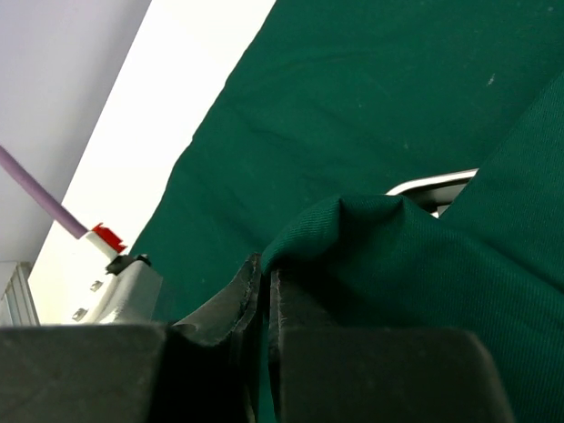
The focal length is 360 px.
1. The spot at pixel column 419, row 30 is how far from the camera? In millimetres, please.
229
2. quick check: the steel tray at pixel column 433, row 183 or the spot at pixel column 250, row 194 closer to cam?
steel tray at pixel column 433, row 183
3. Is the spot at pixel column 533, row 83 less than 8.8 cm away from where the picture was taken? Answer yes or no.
No
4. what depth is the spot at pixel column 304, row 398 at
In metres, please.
0.030
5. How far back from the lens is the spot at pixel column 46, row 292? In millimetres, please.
548
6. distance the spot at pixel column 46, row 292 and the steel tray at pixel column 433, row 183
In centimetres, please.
58.9
